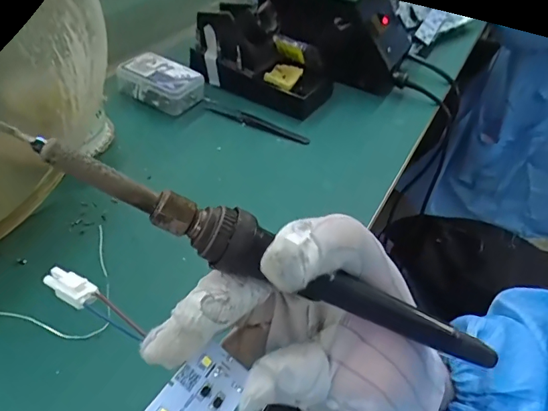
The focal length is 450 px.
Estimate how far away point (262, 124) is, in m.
0.49
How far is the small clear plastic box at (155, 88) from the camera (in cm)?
51.2
